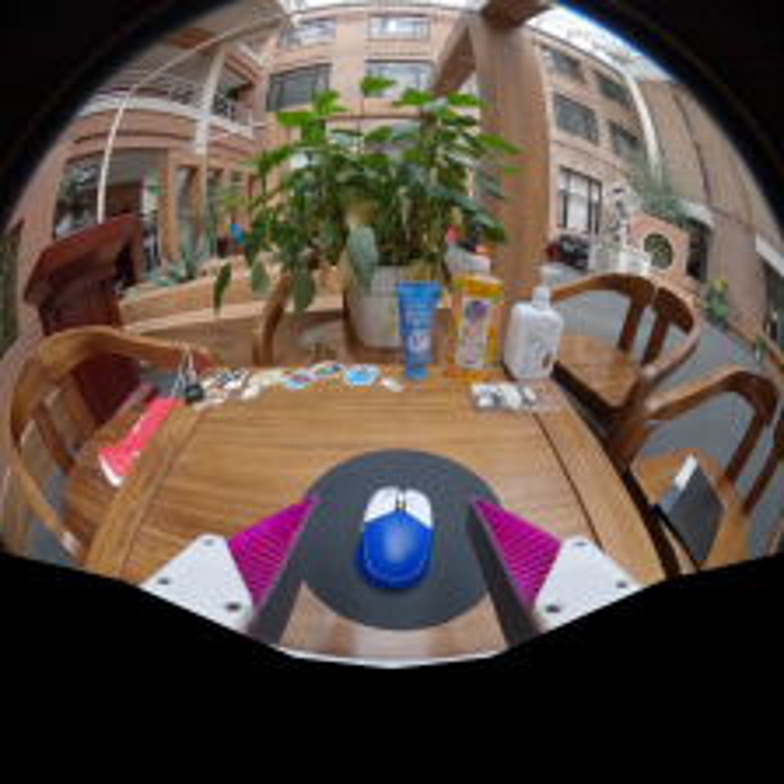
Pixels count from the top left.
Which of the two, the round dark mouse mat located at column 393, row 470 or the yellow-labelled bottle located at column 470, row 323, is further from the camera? the yellow-labelled bottle
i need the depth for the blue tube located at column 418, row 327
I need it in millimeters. about 465 millimeters
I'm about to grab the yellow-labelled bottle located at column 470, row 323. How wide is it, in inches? about 3 inches
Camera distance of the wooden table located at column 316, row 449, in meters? about 0.37 meters
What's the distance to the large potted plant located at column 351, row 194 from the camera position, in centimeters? about 68 centimeters
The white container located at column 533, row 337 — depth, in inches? about 18 inches
